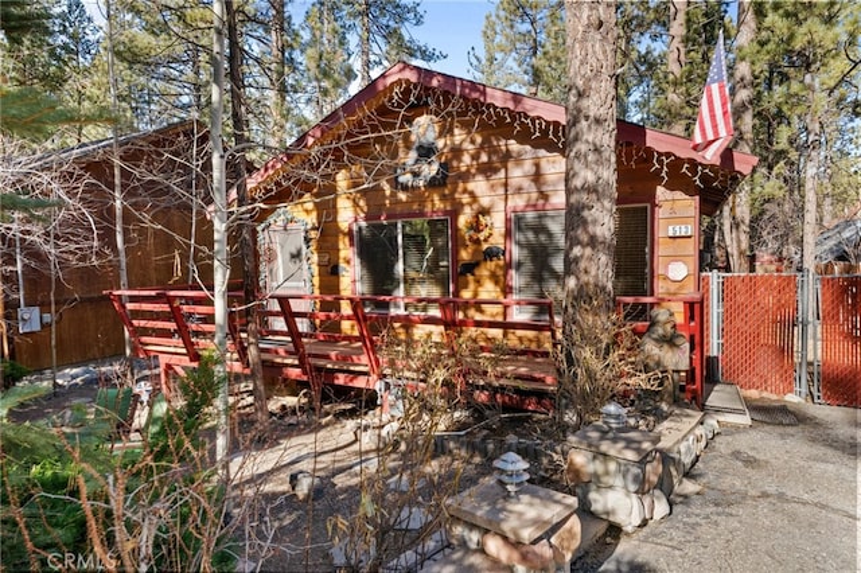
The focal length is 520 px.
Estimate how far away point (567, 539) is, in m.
3.021
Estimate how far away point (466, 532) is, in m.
3.064
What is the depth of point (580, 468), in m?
3.963
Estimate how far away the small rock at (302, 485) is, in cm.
471.9
